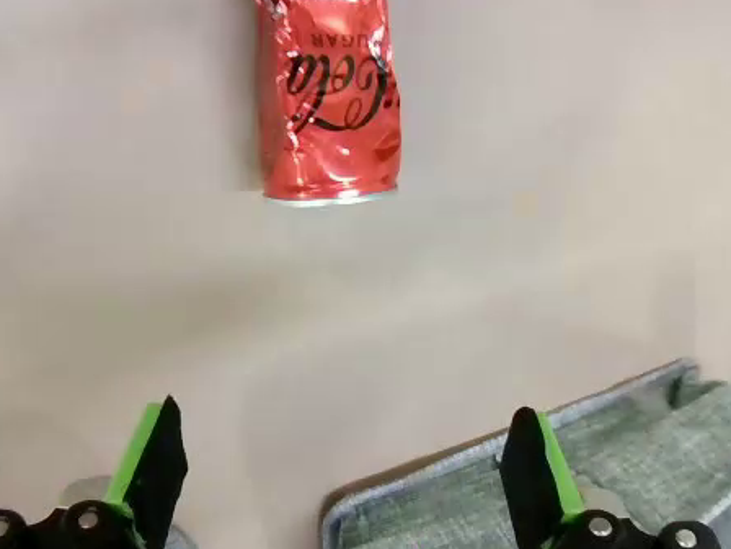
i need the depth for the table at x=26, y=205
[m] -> 0.179
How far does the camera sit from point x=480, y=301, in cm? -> 28.7
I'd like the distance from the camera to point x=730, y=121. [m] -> 0.324
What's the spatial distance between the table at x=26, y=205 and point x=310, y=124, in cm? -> 10.2
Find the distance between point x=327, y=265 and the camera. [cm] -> 24.3
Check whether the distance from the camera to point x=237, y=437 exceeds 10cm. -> yes
